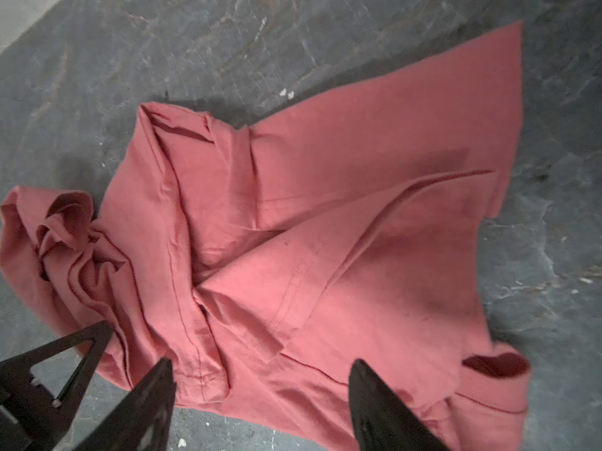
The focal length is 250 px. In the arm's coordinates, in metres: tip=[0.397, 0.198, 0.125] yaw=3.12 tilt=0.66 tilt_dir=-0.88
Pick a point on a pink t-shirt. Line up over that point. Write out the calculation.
Pink t-shirt: at (274, 254)
Where the gripper would land: (316, 308)
Error right in the picture ~ -0.026 m
Error up in the picture ~ 0.032 m
Picture right, in the arm's axes = (cos(yaw), sin(yaw)) = (cos(3.12), sin(3.12)) = (-1.000, 0.022)
Picture up, in the arm's axes = (-sin(yaw), cos(yaw)) = (-0.022, -1.000)
Move = error right * picture right + error up * picture up = -0.026 * (-1.000, 0.022) + 0.032 * (-0.022, -1.000) = (0.025, -0.033) m
Target = tip + move = (0.397, 0.198) + (0.025, -0.033) = (0.422, 0.165) m
Distance to move = sqrt(0.025**2 + (-0.033)**2) = 0.041 m
Lined up already (within 0.02 m)? 0.041 >= 0.02, so no
